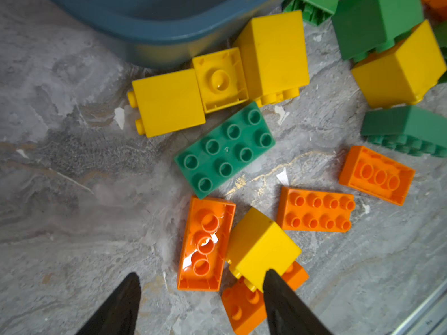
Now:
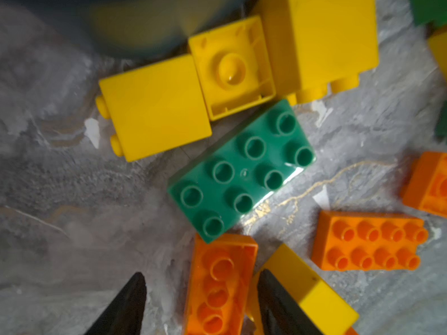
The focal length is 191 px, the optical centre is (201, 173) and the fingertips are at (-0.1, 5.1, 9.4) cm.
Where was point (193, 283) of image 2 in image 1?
[188, 233]
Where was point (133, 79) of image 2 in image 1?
[154, 81]
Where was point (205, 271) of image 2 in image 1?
[197, 224]
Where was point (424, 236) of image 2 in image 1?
[353, 206]
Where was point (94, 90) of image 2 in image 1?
[123, 88]
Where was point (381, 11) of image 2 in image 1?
[320, 49]
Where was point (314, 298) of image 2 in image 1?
[268, 236]
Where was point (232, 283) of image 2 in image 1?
[217, 236]
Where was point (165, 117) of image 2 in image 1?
[175, 108]
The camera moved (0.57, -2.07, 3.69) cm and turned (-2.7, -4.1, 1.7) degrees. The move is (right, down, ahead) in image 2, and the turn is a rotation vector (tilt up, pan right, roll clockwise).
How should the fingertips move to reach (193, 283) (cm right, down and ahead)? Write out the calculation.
In image 1: (188, 233)
Lens distortion: small
Without the rotation = (188, 233) rotated by (2.7, 4.1, -1.7) degrees = (203, 223)
Disparity in y = 223 - 283 = -60 px
Pixels from centre = 223 - 173 = 50 px
Depth = (focal length * move down - pixels from centre * move ahead) / disparity = (191 * (-2.07) - 50 * 3.69) / (-60) = (-395.37 - 184.5) / (-60) = -579.87 / (-60) = 9.7 cm
Right of the camera ≈ -0.4 cm
Down from the camera ≈ 5.2 cm
From the fingertips = (right, down, depth) - fingertips = (-0.4, 5.2, 9.7) - (-0.1, 5.1, 9.4) = (-0.3, 0.1, 0.3) cm
Between the fingers? yes
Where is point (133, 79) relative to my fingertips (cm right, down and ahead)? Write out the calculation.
In image 1: (154, 81)
Lens distortion: small
Without the rotation = (154, 81) rotated by (2.7, 4.1, -1.7) degrees = (164, 72)
Disparity in x = 164 - 133 = 31 px
Pixels from centre = 164 - 201 = -37 px
Depth = (focal length * move right - pixels from centre * move ahead) / disparity = (191 * 0.57 - (-37) * 3.69) / 31 = (108.87 - (-136.53)) / 31 = 245.4 / 31 = 7.9 cm
Right of the camera ≈ -2.8 cm
Down from the camera ≈ -3.7 cm
From the fingertips = (right, down, depth) - fingertips = (-2.8, -3.7, 7.9) - (-0.1, 5.1, 9.4) = (-2.7, -8.8, -1.5) cm
Between the fingers? no
